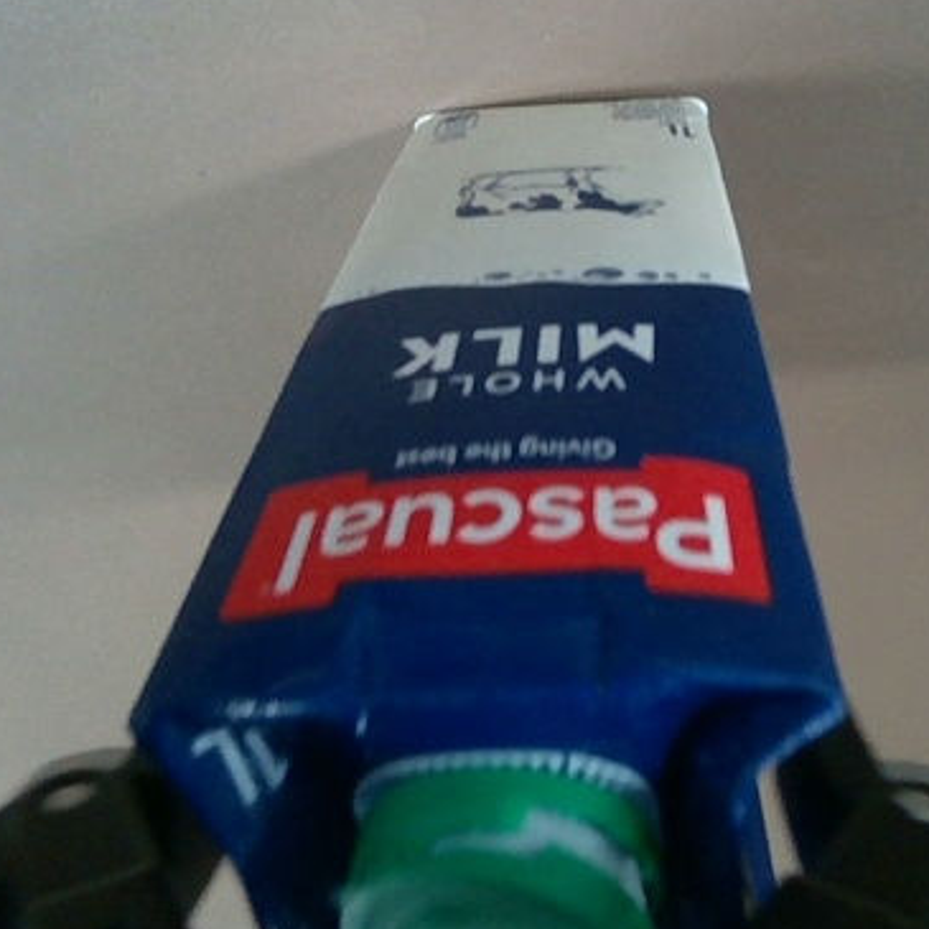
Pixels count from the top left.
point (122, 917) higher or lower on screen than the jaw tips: lower
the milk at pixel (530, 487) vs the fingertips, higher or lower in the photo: higher
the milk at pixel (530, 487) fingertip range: 6.8 centimeters
